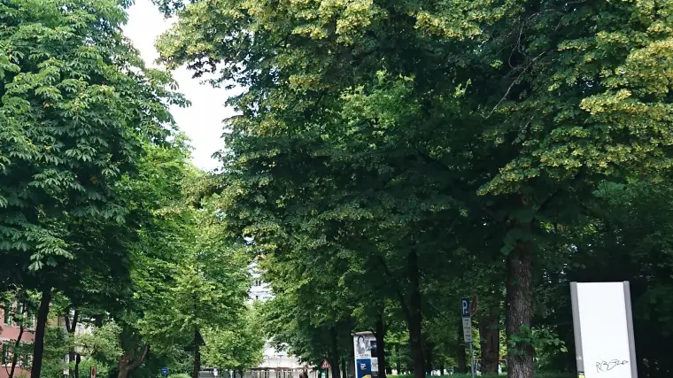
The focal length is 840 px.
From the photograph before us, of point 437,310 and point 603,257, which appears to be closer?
point 603,257

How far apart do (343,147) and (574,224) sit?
4.25m

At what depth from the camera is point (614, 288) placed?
12.3 metres

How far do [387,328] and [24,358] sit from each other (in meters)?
21.3

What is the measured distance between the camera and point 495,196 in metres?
15.6

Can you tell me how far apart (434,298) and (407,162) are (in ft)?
44.5

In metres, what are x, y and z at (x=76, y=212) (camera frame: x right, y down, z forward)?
(-5.13, 0.45, 16.07)

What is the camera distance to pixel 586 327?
1217 cm

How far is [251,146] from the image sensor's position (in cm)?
1532

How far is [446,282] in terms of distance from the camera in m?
24.1

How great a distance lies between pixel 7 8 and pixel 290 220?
7165 mm

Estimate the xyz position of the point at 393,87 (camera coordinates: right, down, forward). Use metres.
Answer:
(1.14, -2.10, 17.96)

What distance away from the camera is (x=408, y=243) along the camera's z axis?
1806 cm

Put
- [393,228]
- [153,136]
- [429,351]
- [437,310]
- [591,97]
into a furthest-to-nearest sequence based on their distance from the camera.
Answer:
1. [429,351]
2. [437,310]
3. [153,136]
4. [393,228]
5. [591,97]

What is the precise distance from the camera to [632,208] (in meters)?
18.9

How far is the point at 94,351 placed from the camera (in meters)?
45.8

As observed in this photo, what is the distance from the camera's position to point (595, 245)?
20.1 m

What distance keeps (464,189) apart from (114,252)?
880 centimetres

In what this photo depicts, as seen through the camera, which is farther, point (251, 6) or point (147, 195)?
point (147, 195)

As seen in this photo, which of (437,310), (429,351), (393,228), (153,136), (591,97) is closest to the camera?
(591,97)

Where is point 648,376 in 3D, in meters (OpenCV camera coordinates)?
(7.54, 4.63, 21.61)

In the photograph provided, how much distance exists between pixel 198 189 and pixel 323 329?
2862 centimetres

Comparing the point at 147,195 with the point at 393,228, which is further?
the point at 147,195
